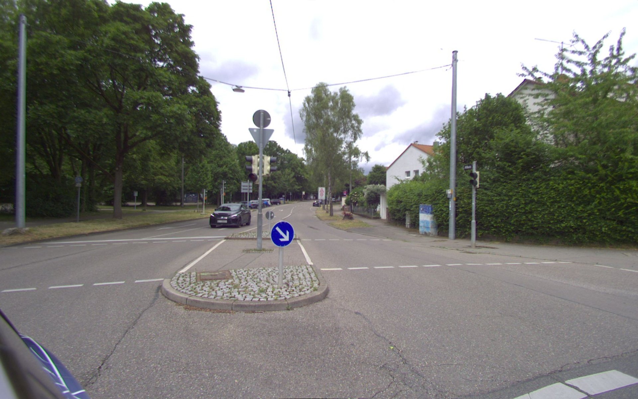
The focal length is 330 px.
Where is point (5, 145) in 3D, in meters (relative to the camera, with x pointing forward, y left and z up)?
(18.75, 17.43, 2.91)

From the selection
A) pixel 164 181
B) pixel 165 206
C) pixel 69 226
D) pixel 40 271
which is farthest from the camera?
pixel 165 206

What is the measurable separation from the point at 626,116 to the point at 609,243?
463 cm

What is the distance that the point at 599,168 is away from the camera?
1243 centimetres

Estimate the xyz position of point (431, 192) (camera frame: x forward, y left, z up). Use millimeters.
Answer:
(18033, -6397, 323)

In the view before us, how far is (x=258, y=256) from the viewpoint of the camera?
400 inches

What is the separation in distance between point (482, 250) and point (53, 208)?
94.0ft

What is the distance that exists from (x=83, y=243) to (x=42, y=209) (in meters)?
13.4

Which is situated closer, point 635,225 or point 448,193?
point 635,225

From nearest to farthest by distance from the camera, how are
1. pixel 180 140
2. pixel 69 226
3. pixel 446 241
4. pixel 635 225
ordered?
1. pixel 635 225
2. pixel 446 241
3. pixel 180 140
4. pixel 69 226

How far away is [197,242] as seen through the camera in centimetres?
1439

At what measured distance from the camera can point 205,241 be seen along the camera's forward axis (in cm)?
1450

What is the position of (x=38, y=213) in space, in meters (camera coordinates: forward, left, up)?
(23.44, 19.49, -1.08)

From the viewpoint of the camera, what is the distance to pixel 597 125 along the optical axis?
11.9 meters

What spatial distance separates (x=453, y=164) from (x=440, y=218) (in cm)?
351

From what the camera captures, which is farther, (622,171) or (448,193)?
(448,193)

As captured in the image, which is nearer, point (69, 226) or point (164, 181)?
point (69, 226)

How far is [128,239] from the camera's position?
15.9 meters

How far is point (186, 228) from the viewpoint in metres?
22.5

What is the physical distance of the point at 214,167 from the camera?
48.8m

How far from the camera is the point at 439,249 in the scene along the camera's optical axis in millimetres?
13653

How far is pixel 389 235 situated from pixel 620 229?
9.76 metres

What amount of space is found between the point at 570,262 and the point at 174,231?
19.6 m
